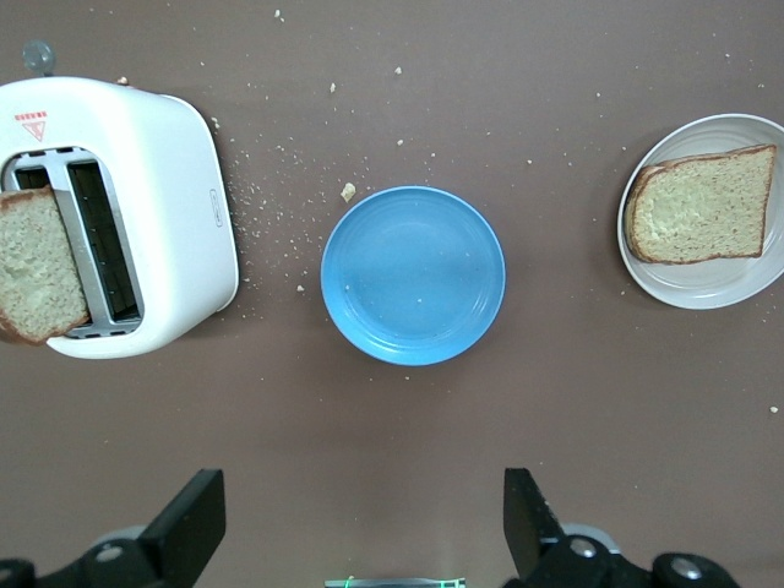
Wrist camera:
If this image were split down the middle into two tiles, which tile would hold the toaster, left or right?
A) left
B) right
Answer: A)
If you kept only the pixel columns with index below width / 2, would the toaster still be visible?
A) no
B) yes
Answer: B)
